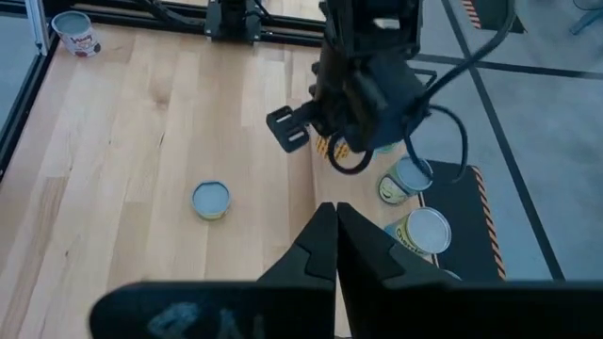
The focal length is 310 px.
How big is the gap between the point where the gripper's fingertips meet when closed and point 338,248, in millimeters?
23

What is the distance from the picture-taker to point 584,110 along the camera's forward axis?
7.317 ft

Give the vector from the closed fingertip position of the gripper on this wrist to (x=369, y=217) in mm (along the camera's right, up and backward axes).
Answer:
(111, -70, -427)

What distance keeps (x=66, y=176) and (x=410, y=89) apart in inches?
22.08

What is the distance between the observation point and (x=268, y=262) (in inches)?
20.26

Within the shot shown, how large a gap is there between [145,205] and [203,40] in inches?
15.93

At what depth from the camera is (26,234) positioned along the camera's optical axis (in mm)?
467

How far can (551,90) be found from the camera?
2263 mm

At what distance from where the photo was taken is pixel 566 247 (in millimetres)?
1673

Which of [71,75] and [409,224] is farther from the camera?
[71,75]

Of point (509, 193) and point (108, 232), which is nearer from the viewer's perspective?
point (108, 232)

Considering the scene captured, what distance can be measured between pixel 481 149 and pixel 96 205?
2002 millimetres

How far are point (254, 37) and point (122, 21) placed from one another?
0.957 feet

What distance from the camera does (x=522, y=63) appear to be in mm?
2342

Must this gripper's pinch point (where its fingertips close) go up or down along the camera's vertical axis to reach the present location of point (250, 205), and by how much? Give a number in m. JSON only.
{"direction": "down", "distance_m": 0.050}

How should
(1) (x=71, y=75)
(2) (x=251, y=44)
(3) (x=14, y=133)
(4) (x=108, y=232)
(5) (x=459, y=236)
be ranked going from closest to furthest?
(4) (x=108, y=232)
(3) (x=14, y=133)
(1) (x=71, y=75)
(2) (x=251, y=44)
(5) (x=459, y=236)

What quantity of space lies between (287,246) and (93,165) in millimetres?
369

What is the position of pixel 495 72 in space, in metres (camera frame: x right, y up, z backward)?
(1.431, 0.695, -2.224)

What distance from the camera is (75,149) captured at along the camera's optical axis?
0.538m

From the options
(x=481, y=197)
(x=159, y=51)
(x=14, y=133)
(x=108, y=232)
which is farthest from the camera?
(x=481, y=197)

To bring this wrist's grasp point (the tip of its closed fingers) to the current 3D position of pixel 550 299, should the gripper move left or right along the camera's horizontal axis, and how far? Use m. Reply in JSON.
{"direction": "right", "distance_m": 0.017}

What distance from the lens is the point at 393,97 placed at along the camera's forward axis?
0.859 feet

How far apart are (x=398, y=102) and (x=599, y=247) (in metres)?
2.229

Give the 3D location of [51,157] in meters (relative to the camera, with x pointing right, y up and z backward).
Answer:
(-0.433, 0.017, -0.524)

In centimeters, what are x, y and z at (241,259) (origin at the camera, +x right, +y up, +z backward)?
(-9.8, -15.3, -50.9)

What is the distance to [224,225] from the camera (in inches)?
20.80
